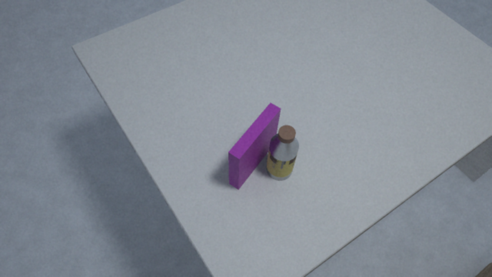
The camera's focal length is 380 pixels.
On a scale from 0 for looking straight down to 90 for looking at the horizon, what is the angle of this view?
Roughly 32°
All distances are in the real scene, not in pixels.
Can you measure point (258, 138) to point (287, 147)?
Roughly 5 centimeters
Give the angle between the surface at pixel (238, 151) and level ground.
Roughly 1°
